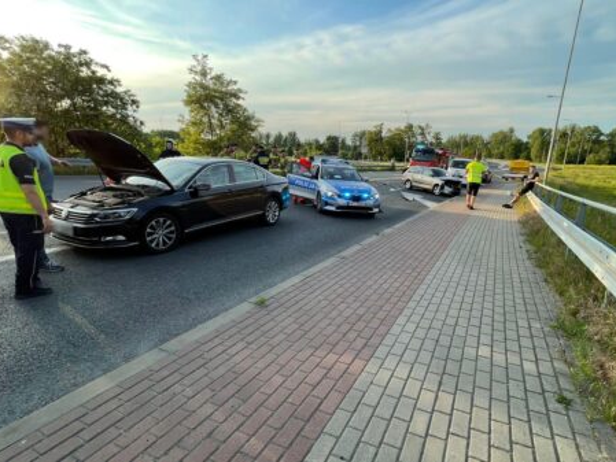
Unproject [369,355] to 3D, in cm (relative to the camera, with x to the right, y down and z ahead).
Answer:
(57, 112, 320)

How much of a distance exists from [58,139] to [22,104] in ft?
9.81

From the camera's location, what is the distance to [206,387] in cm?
276

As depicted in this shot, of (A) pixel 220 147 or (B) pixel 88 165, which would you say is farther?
(A) pixel 220 147

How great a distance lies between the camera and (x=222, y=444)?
2.23 meters

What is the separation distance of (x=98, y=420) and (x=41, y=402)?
54 cm

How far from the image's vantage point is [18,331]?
3.59 metres

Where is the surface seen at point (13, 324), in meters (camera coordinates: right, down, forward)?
(-2.80, 0.89, 3.71)

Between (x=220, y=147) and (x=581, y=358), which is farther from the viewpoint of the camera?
(x=220, y=147)

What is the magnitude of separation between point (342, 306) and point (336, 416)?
1.86 m

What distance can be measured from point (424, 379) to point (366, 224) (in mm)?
7293

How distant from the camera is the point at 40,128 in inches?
213

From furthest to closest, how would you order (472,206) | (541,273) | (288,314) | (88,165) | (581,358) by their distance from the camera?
(88,165)
(472,206)
(541,273)
(288,314)
(581,358)

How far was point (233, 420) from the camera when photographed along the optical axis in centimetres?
243

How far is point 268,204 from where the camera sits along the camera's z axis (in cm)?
867

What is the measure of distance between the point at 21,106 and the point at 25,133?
25030mm

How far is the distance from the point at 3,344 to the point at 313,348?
2.68 meters

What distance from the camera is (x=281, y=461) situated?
2.10 meters

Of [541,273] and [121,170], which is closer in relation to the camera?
[541,273]

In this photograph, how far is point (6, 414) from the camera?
2546 millimetres

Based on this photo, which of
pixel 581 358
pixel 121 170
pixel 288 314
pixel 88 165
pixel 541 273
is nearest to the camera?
pixel 581 358

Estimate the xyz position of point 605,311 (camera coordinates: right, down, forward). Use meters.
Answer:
(3.17, 0.86, 3.57)

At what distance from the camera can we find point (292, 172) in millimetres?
12931
